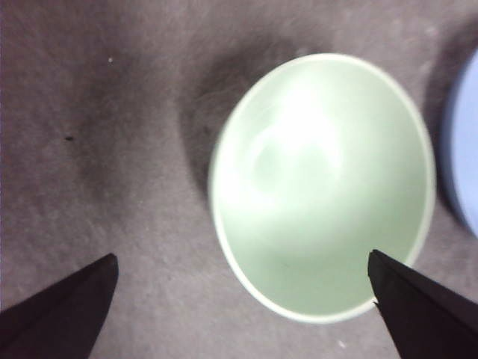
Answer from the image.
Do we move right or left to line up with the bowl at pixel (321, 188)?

Relative to the gripper, the bowl at pixel (321, 188) is on the right.

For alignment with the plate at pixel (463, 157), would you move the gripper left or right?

To grasp the plate at pixel (463, 157), the jaws have to slide right.

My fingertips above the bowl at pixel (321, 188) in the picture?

No.

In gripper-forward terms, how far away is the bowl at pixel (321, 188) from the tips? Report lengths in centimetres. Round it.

Along the gripper's pointing direction, the bowl at pixel (321, 188) lies ahead of the fingertips by 11 centimetres.

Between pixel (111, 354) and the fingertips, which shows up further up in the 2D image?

In the 2D image, the fingertips appear further up.

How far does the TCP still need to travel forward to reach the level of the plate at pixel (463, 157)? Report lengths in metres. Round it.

The along-axis distance from the fingertips to the plate at pixel (463, 157) works out to 0.16 metres.

